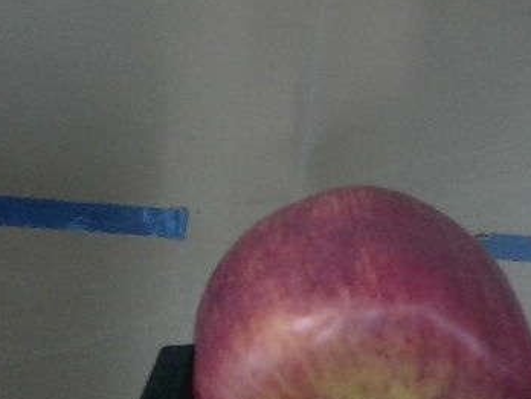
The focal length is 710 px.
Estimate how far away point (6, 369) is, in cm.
23.7
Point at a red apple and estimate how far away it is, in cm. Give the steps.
Position in the image: (368, 353)
Edges: (196, 334), (530, 334)
Size in the image = 530 − 196 = 334 px
Actual size ≈ 6.9 cm
Depth = focal length × actual size ÷ size in the image = 710 × 6.9 ÷ 334 = 14.7 cm
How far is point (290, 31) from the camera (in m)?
0.241
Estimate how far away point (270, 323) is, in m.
0.140
